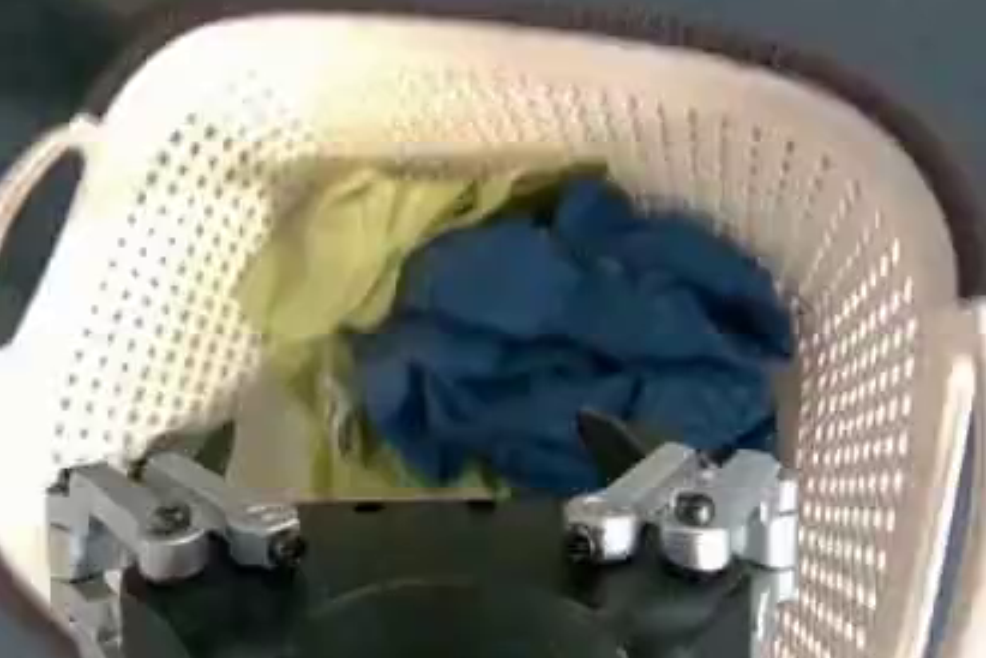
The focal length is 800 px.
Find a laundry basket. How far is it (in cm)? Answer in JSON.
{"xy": [277, 85], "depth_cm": 44.3}
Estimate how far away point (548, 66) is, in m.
0.356
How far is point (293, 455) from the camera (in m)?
0.517
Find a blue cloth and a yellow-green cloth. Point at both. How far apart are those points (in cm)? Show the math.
Blue cloth: pixel (598, 310), depth ≈ 43.5 cm
Yellow-green cloth: pixel (320, 274), depth ≈ 50.0 cm
Gap across the image ≈ 15.8 cm
Depth gap = 50.0 - 43.5 = 6.5 cm
Total distance = √(gap across the image² + depth gap²) = √(15.8² + 6.5²) = 17.1 cm
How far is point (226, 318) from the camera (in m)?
0.518
